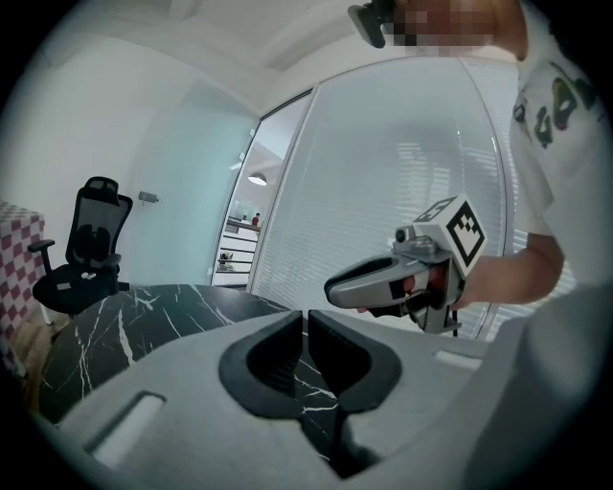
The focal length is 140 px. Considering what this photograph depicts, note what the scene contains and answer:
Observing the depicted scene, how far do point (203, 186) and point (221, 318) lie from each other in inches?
59.62

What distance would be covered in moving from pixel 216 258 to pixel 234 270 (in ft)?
1.840

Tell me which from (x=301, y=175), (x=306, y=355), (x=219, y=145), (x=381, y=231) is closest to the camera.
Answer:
(x=306, y=355)

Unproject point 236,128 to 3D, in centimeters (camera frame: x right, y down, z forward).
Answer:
(-84.4, -136.8, 139.1)

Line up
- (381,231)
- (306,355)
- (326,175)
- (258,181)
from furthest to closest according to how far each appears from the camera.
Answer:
(258,181), (326,175), (381,231), (306,355)

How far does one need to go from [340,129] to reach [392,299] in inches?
36.64

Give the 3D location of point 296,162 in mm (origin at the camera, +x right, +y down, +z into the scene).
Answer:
(-62, -527, 890)

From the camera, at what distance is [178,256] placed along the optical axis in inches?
50.72

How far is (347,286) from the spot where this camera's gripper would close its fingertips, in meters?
0.048

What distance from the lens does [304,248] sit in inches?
28.96

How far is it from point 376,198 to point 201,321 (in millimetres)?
781

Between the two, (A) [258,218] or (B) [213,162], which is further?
(A) [258,218]

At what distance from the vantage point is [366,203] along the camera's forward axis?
57.5cm

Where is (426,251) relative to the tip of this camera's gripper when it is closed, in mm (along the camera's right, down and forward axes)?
(120, -43, 17)

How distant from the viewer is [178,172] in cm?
110.3

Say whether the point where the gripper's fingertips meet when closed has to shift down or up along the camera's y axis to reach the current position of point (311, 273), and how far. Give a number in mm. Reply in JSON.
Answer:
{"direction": "down", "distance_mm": 100}

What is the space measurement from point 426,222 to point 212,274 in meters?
2.055

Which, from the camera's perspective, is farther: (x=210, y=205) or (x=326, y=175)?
(x=210, y=205)

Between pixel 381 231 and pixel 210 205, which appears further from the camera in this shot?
pixel 210 205

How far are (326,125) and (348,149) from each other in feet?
1.016

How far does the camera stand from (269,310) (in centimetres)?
56.7

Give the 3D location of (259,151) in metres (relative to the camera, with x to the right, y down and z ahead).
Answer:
(-0.761, -1.466, 2.082)

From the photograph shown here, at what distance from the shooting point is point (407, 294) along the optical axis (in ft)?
0.409

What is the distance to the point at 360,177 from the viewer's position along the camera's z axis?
606mm

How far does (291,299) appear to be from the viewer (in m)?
0.730

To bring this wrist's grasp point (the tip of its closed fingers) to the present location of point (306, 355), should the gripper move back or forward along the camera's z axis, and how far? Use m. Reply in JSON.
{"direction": "forward", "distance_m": 0.262}

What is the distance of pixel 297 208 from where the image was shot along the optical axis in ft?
2.660
